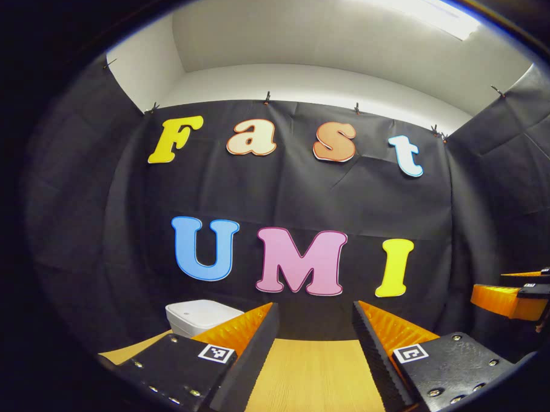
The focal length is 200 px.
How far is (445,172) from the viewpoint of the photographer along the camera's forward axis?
740 mm

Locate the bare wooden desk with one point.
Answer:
(315, 380)

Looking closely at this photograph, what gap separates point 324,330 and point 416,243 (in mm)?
616

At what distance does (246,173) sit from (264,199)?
0.16 m

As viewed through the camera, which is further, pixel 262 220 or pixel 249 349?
pixel 262 220

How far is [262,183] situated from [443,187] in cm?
91.7

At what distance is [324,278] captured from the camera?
0.70 meters

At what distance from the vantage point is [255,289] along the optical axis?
2.402 feet

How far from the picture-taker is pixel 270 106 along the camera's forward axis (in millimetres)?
922

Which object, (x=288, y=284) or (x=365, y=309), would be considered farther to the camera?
(x=288, y=284)

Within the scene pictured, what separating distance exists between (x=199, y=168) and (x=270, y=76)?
85.6 centimetres

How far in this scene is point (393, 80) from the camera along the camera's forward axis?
1.05 m

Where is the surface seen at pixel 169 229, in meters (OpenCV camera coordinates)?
(-0.498, 0.116, 0.805)

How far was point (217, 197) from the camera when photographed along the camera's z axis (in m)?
0.82

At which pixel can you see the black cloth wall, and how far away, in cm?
(302,186), 78.8 cm

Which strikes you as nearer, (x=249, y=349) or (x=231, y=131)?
(x=249, y=349)

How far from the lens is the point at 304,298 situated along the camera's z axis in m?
0.70

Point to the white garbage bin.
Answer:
(199, 315)

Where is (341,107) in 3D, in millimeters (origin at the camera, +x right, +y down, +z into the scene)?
(331, -618, 886)

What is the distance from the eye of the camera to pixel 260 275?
0.74 m
